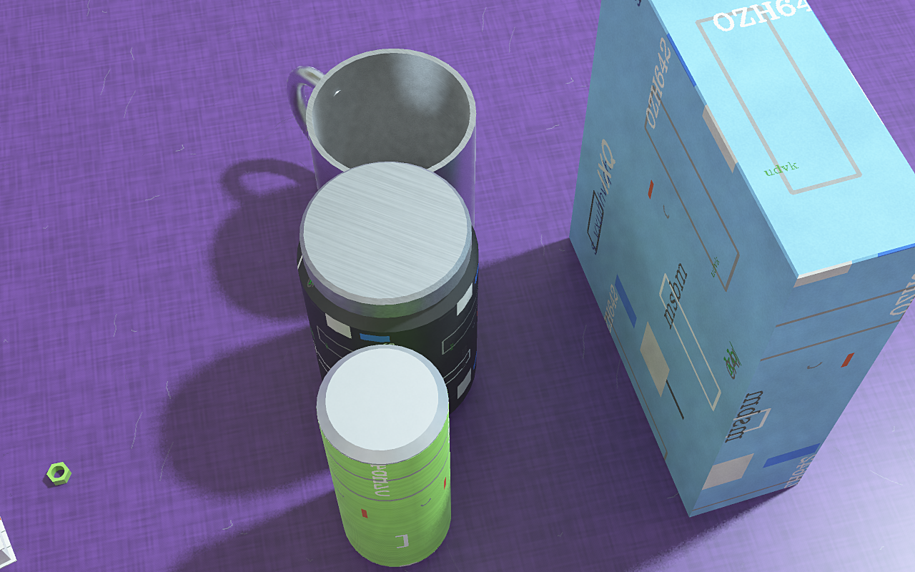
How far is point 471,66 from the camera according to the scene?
2.454ft

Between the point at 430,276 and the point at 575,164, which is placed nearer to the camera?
the point at 430,276

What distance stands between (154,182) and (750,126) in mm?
388

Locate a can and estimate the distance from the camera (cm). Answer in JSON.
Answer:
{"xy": [388, 452], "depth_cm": 47.1}

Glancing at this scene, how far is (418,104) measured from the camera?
658 millimetres

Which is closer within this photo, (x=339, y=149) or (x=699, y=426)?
(x=699, y=426)

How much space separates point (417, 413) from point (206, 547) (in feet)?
0.563

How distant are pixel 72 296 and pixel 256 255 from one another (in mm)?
102

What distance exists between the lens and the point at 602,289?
0.642 m

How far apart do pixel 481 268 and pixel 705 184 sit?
0.748ft

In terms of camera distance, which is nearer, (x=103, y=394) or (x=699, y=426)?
(x=699, y=426)

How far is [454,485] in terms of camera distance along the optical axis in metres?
0.606

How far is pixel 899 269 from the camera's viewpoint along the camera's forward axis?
0.423 meters

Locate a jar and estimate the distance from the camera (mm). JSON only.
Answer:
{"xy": [392, 269], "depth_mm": 517}

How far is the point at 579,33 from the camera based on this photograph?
76.2 cm

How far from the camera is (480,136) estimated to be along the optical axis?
0.720 metres

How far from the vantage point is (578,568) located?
584 millimetres

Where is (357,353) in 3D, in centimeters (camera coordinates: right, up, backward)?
(-4.1, -2.8, -49.4)

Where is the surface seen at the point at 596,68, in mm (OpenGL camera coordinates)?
(64, 100, -554)
